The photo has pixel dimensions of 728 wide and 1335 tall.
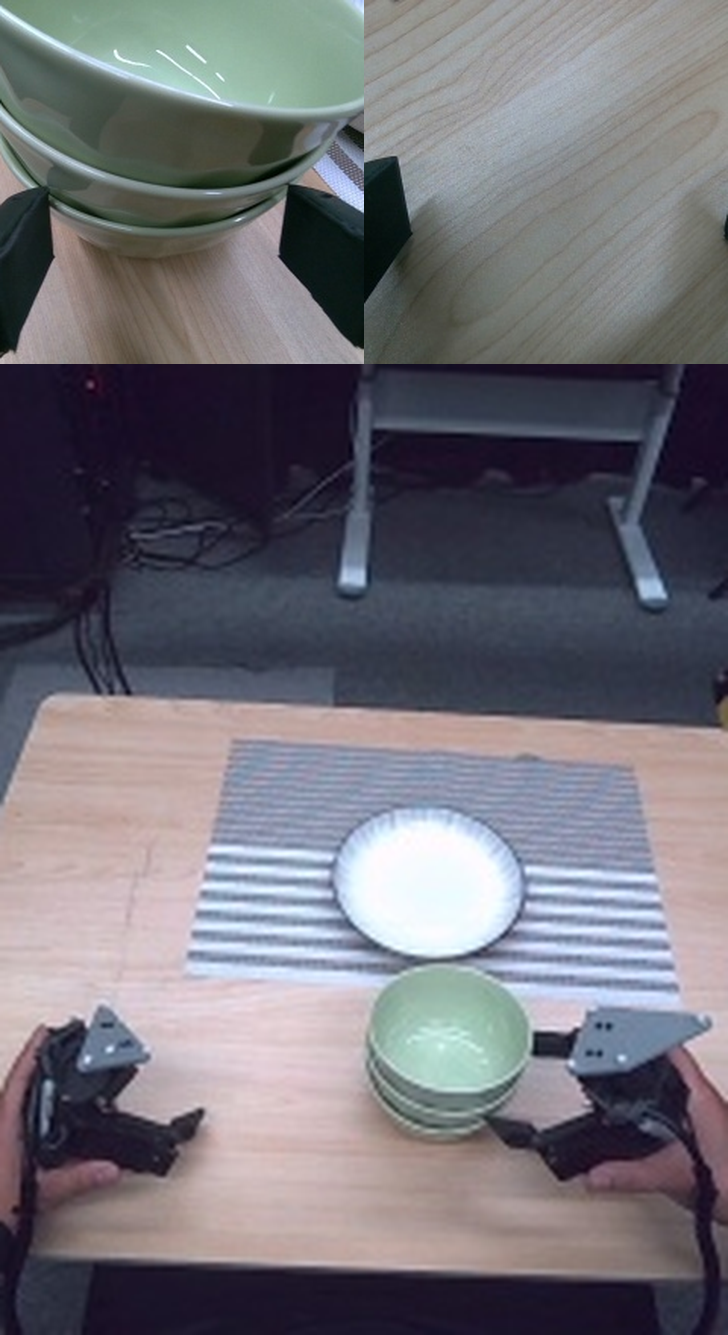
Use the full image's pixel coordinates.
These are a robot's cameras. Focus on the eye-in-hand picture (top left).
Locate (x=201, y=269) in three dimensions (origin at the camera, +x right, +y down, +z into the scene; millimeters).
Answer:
(8, 41, 157)

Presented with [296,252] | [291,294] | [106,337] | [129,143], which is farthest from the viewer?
[291,294]

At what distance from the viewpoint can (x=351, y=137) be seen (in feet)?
0.718

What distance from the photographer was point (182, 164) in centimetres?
8.1

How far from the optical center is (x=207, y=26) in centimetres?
15.9

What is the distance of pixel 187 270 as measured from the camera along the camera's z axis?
6.13 inches

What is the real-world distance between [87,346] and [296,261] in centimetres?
9.1

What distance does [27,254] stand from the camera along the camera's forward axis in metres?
0.072

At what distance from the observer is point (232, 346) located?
141 millimetres

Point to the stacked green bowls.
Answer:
[159,114]

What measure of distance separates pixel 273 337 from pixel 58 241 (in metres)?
0.105

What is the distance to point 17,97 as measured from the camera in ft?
0.253

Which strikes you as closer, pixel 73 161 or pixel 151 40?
pixel 73 161

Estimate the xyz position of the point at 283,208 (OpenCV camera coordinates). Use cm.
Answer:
(5.3, 1.4, 18.3)

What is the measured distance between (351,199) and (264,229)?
5.5 centimetres

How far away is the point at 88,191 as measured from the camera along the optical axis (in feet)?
0.302

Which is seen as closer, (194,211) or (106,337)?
(194,211)
